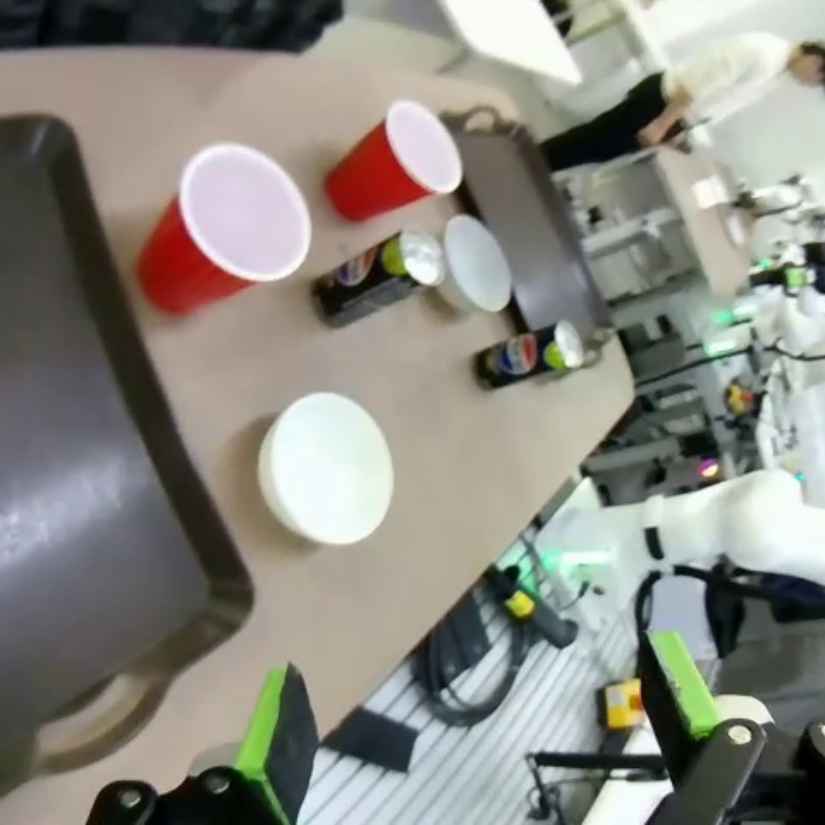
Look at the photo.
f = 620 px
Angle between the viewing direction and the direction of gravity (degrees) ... 49°
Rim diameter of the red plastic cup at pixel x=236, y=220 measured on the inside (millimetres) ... 88 mm
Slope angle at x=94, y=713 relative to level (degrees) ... 2°
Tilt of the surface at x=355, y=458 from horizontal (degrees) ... 5°
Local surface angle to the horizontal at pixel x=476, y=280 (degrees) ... 1°
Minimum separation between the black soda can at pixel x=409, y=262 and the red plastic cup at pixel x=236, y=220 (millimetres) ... 80 mm
